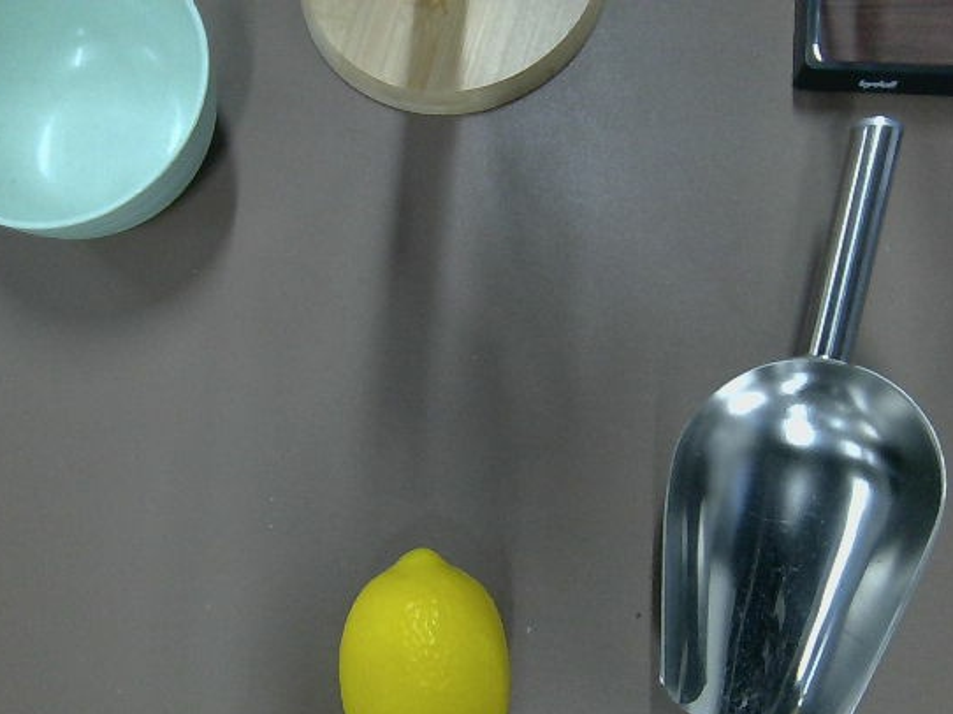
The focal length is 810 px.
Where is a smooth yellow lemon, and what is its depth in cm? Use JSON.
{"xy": [424, 655], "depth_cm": 28.3}
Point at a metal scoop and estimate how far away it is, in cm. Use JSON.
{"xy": [804, 500], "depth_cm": 31.1}
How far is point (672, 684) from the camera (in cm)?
32.3
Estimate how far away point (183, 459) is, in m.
0.372
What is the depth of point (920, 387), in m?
0.340
